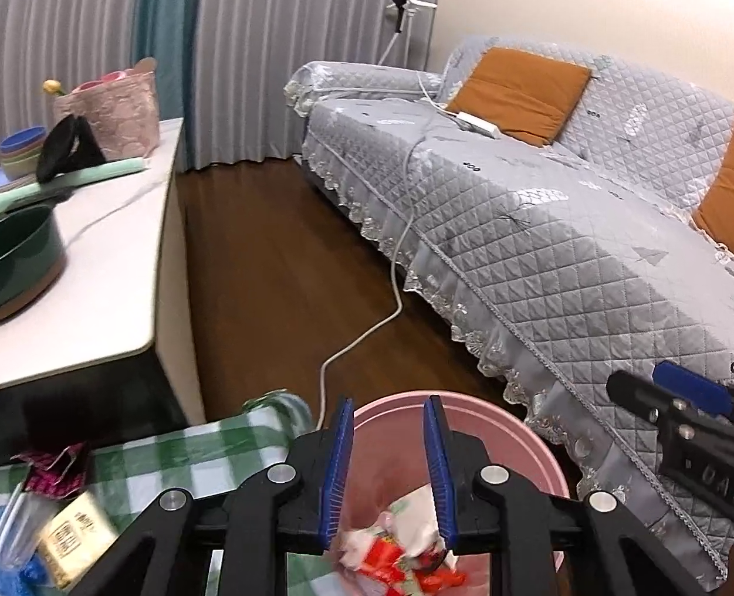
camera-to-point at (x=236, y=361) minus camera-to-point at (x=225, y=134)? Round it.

Approx. -1.02 metres.

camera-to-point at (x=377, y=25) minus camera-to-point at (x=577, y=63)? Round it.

Approx. 0.74 metres.

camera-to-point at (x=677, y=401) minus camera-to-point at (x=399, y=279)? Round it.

Approx. -0.94 metres.

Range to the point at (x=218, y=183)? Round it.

Approx. 1.66 metres.

